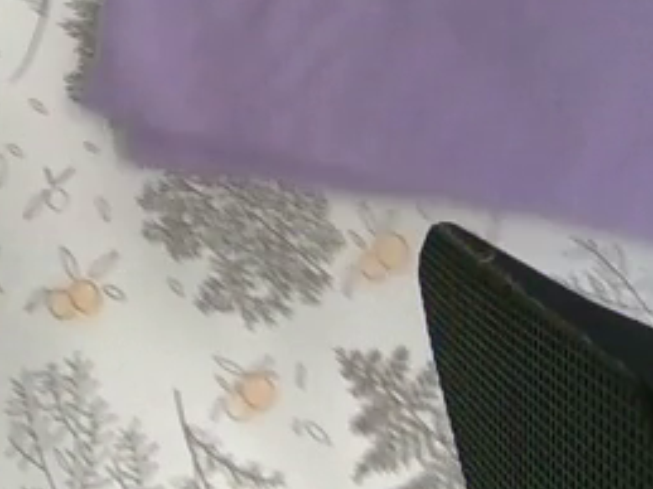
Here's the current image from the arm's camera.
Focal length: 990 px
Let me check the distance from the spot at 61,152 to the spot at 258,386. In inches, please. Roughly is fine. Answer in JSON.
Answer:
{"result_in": 4}
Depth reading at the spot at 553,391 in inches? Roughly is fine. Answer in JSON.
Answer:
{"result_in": 4}
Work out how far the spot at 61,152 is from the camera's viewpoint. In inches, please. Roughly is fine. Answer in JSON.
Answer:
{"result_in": 12}
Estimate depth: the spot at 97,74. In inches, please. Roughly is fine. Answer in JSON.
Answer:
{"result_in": 12}
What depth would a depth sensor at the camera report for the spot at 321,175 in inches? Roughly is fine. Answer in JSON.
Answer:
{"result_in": 12}
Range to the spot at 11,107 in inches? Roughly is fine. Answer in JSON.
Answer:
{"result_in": 12}
